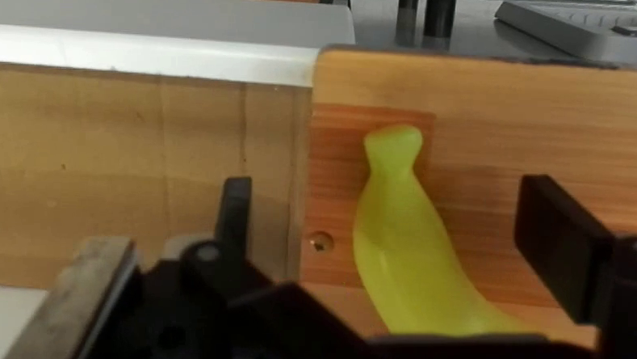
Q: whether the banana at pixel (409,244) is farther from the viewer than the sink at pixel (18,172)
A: no
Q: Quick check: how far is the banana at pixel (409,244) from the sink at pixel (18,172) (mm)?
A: 216 millimeters
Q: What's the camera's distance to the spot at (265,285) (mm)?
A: 105 millimeters
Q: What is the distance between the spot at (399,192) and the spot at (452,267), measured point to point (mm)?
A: 26 millimeters
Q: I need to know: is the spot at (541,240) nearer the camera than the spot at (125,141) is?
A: yes
